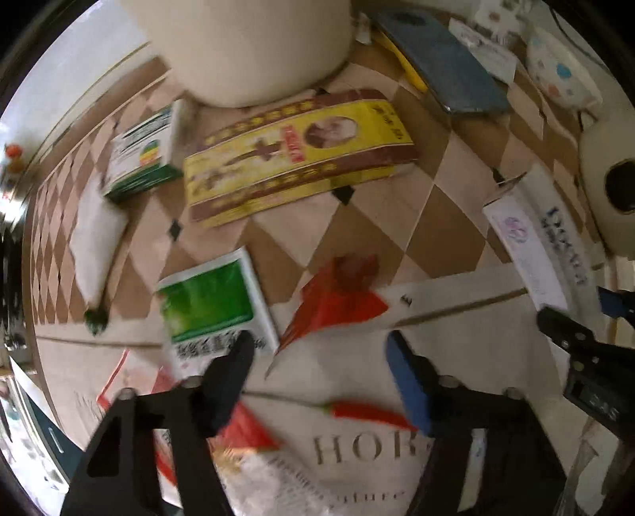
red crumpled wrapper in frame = True.
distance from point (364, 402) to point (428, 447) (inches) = 3
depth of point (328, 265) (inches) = 6
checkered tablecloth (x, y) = (397, 222)
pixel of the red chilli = (369, 413)
